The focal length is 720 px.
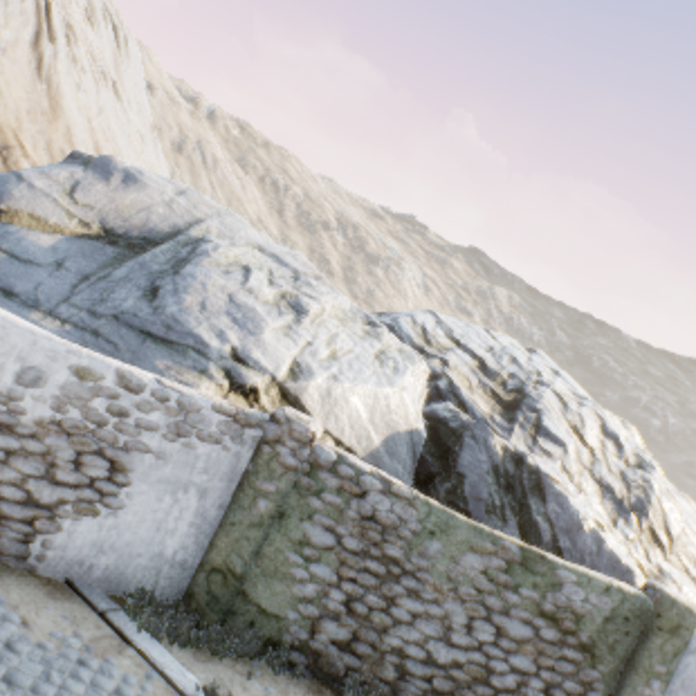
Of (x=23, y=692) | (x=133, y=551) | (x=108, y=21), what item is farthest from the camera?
(x=108, y=21)

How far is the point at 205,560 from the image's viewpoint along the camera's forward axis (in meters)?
10.2

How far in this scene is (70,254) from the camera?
42.0ft

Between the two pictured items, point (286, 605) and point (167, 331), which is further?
point (167, 331)

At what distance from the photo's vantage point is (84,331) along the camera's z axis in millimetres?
10860

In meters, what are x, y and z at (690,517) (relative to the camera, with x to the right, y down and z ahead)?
(12.62, 6.19, 26.23)

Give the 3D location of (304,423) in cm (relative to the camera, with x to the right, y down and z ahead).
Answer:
(-59, 104, 1014)

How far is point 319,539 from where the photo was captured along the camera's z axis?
10294 mm

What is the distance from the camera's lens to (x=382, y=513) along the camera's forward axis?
1034cm

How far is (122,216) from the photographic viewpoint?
48.5 feet

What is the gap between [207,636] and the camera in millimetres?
9928

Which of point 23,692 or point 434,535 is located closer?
point 23,692

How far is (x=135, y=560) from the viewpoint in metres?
10.0

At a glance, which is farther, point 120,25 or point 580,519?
point 120,25

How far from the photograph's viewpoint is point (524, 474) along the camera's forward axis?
45.7 feet

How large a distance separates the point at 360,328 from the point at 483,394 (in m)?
5.52

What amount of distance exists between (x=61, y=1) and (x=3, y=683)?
41911 mm

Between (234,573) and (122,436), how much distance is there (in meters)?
2.47

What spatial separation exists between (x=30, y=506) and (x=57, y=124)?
28.5 metres

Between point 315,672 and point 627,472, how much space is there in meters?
12.8

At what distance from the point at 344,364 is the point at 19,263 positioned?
5721 mm

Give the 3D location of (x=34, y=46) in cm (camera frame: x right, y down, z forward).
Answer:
(-1474, -1432, 3395)

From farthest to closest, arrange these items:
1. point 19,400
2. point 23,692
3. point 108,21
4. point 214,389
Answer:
1. point 108,21
2. point 214,389
3. point 19,400
4. point 23,692
